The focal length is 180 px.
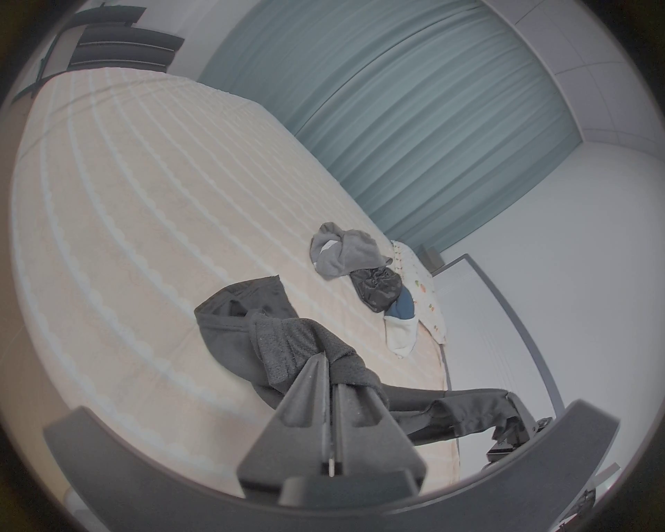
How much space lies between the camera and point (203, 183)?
12.14 inches

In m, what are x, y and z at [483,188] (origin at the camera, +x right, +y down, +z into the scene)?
(1.325, -0.669, 1.189)

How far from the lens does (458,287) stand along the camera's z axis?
1059 mm

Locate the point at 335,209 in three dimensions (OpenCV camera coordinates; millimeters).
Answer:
(20, -259, 805)

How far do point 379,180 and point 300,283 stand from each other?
135.5 centimetres

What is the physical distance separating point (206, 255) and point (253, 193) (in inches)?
9.42

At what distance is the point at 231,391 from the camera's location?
17.6 cm

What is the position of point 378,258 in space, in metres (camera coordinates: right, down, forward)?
(0.141, -0.021, 0.527)

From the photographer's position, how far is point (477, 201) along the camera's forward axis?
125.9 centimetres

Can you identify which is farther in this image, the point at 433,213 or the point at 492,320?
the point at 433,213

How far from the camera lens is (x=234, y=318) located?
188 mm

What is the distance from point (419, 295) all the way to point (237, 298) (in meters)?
0.800

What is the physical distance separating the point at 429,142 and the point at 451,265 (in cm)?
100.6

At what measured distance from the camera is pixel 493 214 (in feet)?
4.121

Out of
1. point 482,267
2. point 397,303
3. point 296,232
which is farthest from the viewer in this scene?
point 482,267

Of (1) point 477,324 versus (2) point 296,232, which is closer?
(2) point 296,232

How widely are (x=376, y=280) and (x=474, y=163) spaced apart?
1492mm

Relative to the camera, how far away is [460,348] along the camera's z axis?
2.444ft

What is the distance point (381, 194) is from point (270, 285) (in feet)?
4.661

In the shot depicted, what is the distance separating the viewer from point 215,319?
0.183 metres

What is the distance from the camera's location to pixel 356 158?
4.448 feet

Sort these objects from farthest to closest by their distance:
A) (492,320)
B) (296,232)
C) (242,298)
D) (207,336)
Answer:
1. (492,320)
2. (296,232)
3. (242,298)
4. (207,336)
